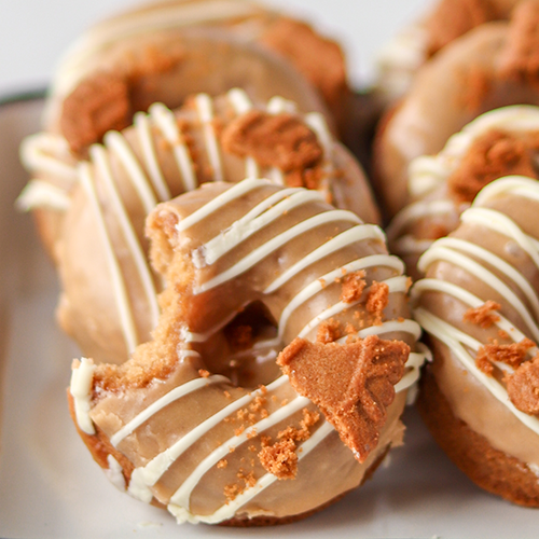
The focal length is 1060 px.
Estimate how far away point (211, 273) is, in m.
0.225
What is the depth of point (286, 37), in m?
0.347
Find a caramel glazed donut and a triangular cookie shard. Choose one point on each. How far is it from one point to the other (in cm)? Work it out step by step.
Caramel glazed donut: at (240, 341), depth ~ 24.2 cm
Triangular cookie shard: at (348, 384), depth ~ 21.6 cm
Offset across the image ~ 2.4 cm
Depth offset = 24.2 - 21.6 = 2.6 cm
Straight-line distance = sqrt(offset across the image**2 + depth offset**2) = sqrt(2.4**2 + 2.6**2) = 3.5 cm
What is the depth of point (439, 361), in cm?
23.6
